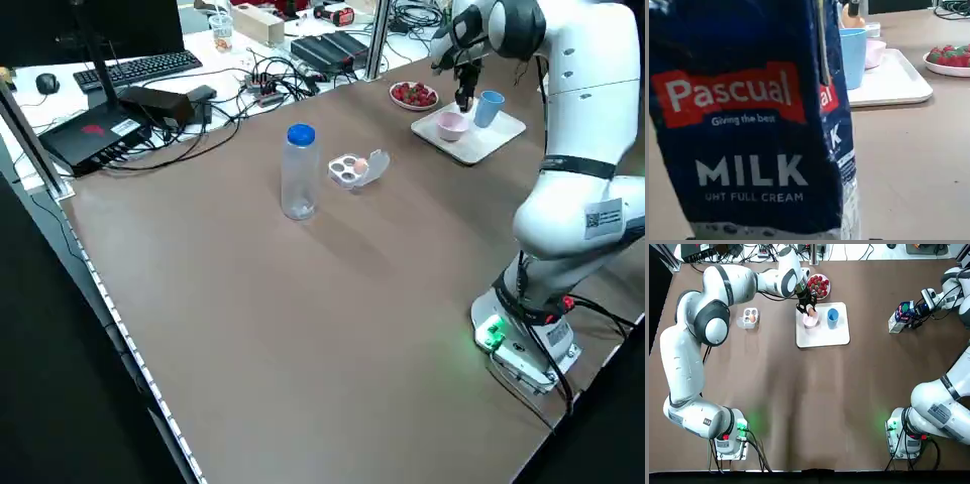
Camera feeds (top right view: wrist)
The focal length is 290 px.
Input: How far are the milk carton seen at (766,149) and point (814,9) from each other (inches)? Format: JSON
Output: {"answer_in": 1.9}
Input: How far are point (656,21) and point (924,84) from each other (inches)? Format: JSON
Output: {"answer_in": 20.0}
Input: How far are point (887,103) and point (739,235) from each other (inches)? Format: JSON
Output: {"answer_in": 16.0}
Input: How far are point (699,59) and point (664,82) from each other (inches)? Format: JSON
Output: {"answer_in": 0.6}
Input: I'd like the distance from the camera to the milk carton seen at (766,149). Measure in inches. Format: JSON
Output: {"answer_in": 3.9}
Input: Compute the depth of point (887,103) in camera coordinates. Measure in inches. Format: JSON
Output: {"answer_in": 19.1}
